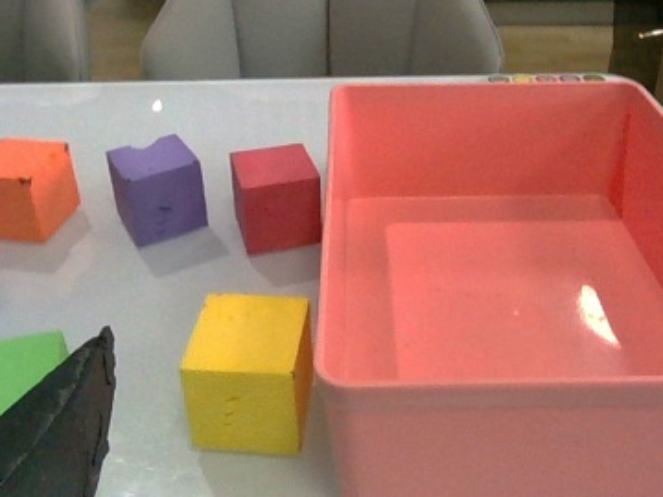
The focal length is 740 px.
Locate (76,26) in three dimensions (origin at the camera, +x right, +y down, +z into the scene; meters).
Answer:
(-0.343, -0.298, 0.959)

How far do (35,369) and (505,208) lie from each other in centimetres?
38.5

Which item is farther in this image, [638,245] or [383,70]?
[383,70]

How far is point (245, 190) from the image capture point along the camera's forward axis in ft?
1.759

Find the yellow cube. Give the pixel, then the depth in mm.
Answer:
(249, 369), 380 mm

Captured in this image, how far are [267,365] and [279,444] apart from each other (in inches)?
2.18

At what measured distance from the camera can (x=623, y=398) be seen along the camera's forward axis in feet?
1.034

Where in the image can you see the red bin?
(568, 422)

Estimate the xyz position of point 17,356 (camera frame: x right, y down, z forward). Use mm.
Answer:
(-165, 56, 390)

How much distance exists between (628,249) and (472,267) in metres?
0.125

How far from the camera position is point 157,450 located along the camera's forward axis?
1.390ft

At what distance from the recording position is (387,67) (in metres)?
1.027

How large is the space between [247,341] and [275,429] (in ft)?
0.166

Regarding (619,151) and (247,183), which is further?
(619,151)

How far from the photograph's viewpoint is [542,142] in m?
0.596

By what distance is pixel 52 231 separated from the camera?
596 mm

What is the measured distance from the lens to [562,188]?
2.031 feet

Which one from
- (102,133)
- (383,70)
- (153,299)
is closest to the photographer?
(153,299)

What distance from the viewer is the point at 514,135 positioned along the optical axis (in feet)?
1.948
